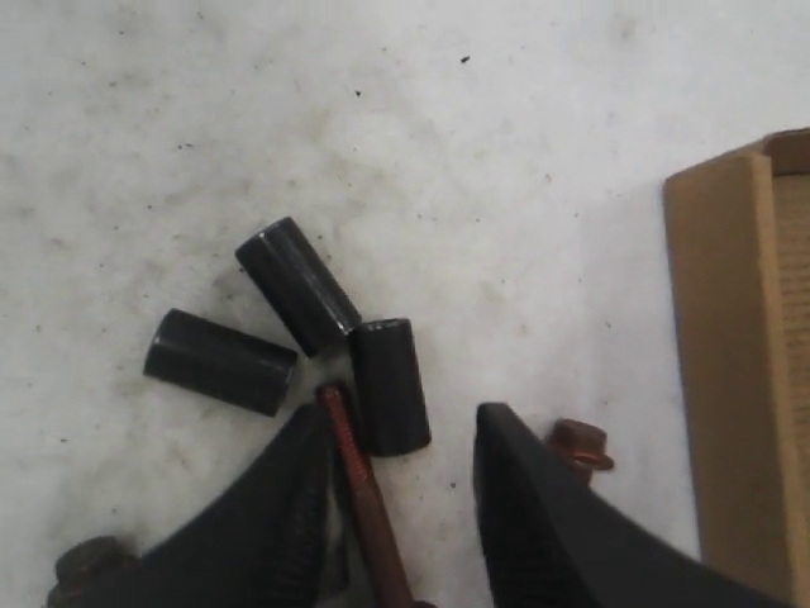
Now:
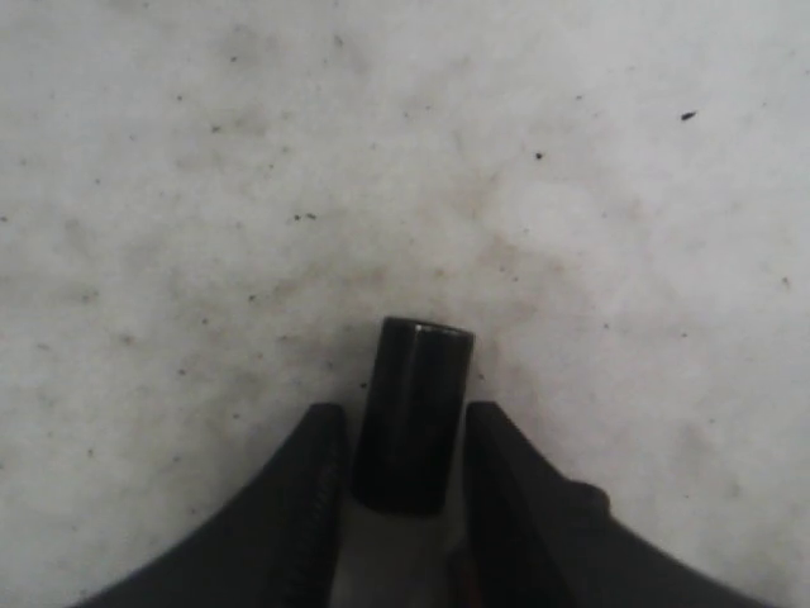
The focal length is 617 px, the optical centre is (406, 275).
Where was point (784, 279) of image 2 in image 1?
[546, 175]
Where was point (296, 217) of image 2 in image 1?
[179, 146]
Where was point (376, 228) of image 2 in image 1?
[241, 152]
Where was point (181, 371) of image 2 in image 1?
[101, 265]
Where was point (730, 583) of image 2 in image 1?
[527, 396]
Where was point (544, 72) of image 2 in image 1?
[358, 33]
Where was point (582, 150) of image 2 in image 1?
[391, 88]
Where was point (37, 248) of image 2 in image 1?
out of view
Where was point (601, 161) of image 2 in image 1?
[406, 96]
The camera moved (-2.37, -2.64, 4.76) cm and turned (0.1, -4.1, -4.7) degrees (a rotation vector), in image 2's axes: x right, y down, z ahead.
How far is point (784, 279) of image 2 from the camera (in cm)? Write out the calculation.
Same point in image 1: (546, 175)
Lens distortion: small
With the camera's turn undone = (546, 175) rotated by (-0.1, 4.1, 4.7) degrees = (601, 188)
Parallax in x = 601 - 784 = -183 px
Pixels from centre = 601 - 406 = 195 px
Depth = (focal length * move right - pixels from centre * move ahead) / parallax = (617 * (-2.37) - 195 * 4.76) / (-183) = (-1462.29 - 928.2) / (-183) = -2390.49 / (-183) = 13.1 cm
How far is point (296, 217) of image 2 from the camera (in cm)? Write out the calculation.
Same point in image 1: (179, 146)
Lens distortion: small
With the camera's turn undone = (179, 146) rotated by (-0.1, 4.1, 4.7) degrees = (239, 134)
Parallax in y = 134 - 217 = -83 px
Pixels from centre = 134 - 275 = -141 px
Depth = (focal length * move down - pixels from centre * move ahead) / parallax = (617 * (-2.64) - (-141) * 4.76) / (-83) = (-1628.88 - (-671.16)) / (-83) = -957.72 / (-83) = 11.5 cm
